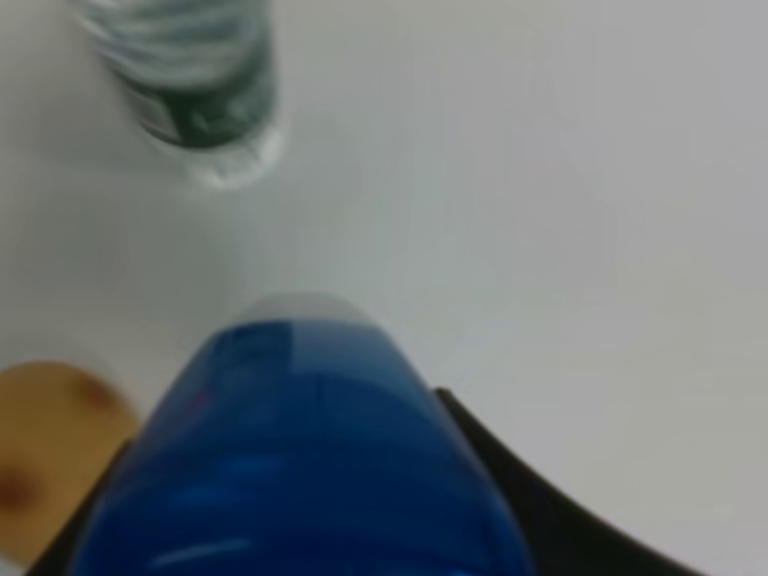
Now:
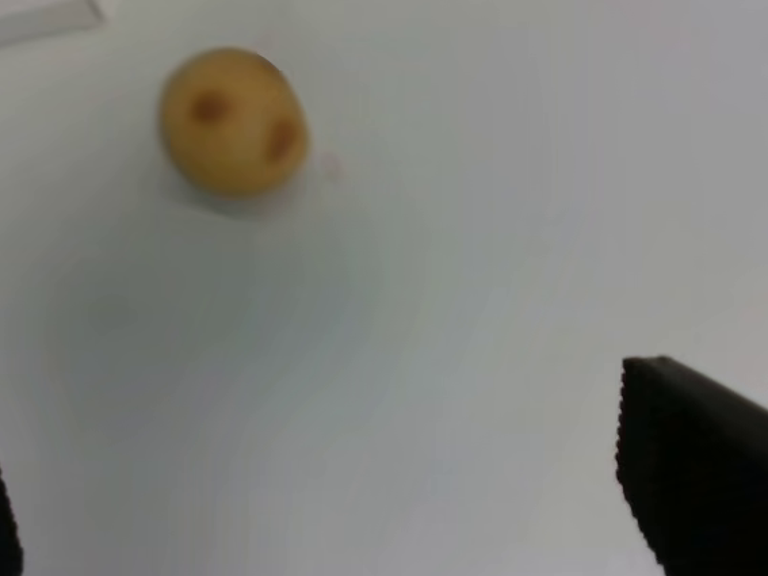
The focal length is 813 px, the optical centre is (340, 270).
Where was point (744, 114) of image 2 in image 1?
[687, 320]
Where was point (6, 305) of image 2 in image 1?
out of view
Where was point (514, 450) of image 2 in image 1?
out of view
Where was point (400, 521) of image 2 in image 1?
out of view
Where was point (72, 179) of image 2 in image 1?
out of view
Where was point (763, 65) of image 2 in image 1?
[708, 244]
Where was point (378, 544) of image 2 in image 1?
out of view
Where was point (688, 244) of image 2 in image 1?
[625, 525]
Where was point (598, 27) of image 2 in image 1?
[490, 200]
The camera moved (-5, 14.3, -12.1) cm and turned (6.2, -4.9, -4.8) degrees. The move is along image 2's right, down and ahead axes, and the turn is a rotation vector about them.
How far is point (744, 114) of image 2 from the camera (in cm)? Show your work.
In image 1: (687, 320)
Lens distortion: small
With the camera's turn undone = (687, 320) rotated by (-6.2, 4.9, 4.8) degrees = (769, 447)
Shift in y = 447 - 114 = 333 px
Pixels from centre = 447 - 270 = 177 px
Depth = (focal length * move down - pixels from centre * move ahead) / shift = (813 * 14.3 - 177 * (-12.1)) / 333 = (11625.9 - (-2141.7)) / 333 = 13767.6 / 333 = 41.3 cm
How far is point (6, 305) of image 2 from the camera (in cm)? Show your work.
In image 1: out of view, so can't triangulate
Depth ~ 39.1 cm
